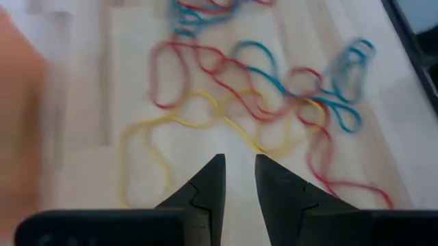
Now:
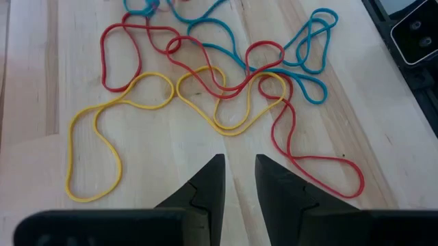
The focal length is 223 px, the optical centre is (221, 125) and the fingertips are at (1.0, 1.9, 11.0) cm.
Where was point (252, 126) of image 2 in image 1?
[291, 150]
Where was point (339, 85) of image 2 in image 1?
[372, 115]
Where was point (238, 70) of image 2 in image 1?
[278, 95]
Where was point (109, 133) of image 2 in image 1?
[159, 148]
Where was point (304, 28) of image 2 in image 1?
[341, 57]
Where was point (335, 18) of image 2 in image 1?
[370, 49]
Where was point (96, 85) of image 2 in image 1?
[146, 101]
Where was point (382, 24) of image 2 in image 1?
[416, 59]
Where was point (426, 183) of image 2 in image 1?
out of view
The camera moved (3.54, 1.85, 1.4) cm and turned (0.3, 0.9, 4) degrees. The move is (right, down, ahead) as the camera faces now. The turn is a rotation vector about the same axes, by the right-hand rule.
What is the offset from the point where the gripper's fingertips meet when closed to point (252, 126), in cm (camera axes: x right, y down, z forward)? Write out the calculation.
Match in image 1: (291, 150)
Lens distortion: small
Without the rotation = (291, 150) rotated by (-0.3, -0.9, -4) degrees = (289, 146)
Shift in x = 289 - 252 = 37 px
Pixels from centre = 289 - 221 = 68 px
Depth = (focal length · move right - pixels from centre · move ahead) / shift = (223 · 3.54 - 68 · 1.4) / 37 = (789.42 - 95.2) / 37 = 694.22 / 37 = 18.8 cm
Right of the camera = (x - centre x) · depth / focal length = (252 - 221) · 18.8 / 223 = 2.6 cm
Down from the camera = (y - centre y) · depth / focal length = (126 - 125) · 18.8 / 223 = 0.1 cm
Offset = (right, down, depth) - fingertips = (2.6, 0.1, 18.8) - (1.0, 1.9, 11.0) = (1.6, -1.8, 7.8) cm
Between the fingers? no
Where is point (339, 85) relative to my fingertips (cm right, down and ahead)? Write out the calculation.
Match in image 1: (372, 115)
Lens distortion: small
Without the rotation = (372, 115) rotated by (-0.3, -0.9, -4) degrees = (366, 106)
Shift in x = 366 - 339 = 27 px
Pixels from centre = 366 - 221 = 145 px
Depth = (focal length · move right - pixels from centre · move ahead) / shift = (223 · 3.54 - 145 · 1.4) / 27 = (789.42 - 203) / 27 = 586.42 / 27 = 21.7 cm
Right of the camera = (x - centre x) · depth / focal length = (339 - 221) · 21.7 / 223 = 11.5 cm
Down from the camera = (y - centre y) · depth / focal length = (85 - 125) · 21.7 / 223 = -3.9 cm
Offset = (right, down, depth) - fingertips = (11.5, -3.9, 21.7) - (1.0, 1.9, 11.0) = (10.5, -5.8, 10.7) cm
Between the fingers? no
